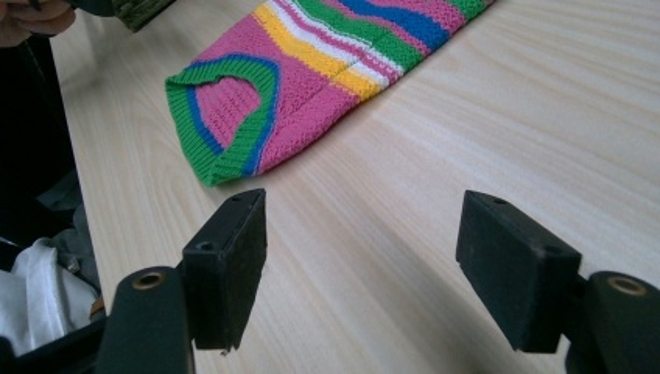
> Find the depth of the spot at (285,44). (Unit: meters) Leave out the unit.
0.250
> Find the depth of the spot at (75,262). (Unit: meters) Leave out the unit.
0.354
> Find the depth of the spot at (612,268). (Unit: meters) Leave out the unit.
0.114
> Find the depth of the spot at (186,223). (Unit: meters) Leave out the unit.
0.203
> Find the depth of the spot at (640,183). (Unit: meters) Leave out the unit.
0.124
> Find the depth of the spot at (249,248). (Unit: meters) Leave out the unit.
0.082
